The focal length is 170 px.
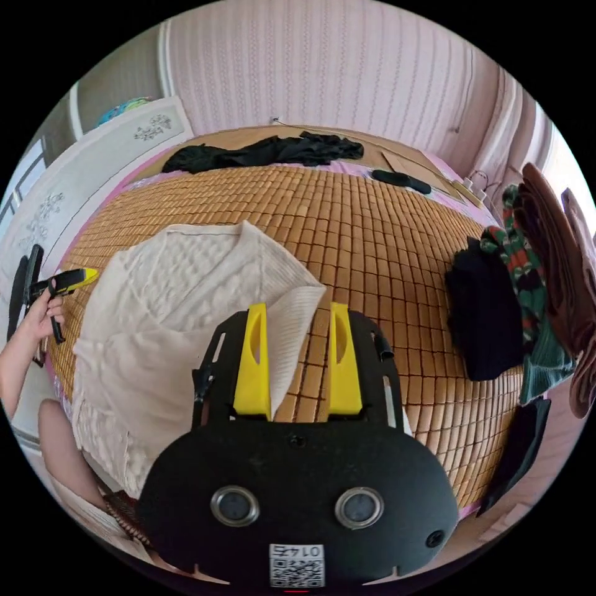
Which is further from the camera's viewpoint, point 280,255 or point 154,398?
point 280,255

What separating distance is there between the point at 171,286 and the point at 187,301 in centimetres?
6.2

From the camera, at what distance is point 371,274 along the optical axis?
0.308m

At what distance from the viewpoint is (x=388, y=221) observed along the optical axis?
38.5 centimetres

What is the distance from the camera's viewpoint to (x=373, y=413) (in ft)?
0.180

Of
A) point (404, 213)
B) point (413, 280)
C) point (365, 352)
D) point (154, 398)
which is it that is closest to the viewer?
point (365, 352)

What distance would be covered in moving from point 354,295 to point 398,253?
0.165m

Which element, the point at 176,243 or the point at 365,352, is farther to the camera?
the point at 176,243

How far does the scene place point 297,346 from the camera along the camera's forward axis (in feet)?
0.775

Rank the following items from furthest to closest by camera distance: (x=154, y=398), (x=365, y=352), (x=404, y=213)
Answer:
(x=404, y=213)
(x=154, y=398)
(x=365, y=352)

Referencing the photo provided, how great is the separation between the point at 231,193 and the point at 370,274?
0.453 metres

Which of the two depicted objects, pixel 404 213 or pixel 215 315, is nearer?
pixel 215 315

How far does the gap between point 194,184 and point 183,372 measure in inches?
26.39

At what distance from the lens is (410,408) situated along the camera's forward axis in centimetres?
20.1

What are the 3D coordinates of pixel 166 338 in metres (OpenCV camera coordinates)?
(-0.218, 0.057, 0.236)

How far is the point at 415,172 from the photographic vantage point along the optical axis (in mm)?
596

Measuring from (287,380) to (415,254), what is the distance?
1.237ft

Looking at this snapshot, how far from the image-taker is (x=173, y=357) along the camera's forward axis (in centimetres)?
22.2

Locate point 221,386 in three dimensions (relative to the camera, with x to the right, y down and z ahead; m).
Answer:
(-0.033, 0.035, 0.065)

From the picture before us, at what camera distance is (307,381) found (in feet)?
0.736

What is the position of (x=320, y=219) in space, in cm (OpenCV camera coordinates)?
(5.1, -19.6, 37.6)

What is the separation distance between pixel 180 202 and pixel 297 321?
56.6 centimetres

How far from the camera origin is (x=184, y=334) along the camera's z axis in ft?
0.793
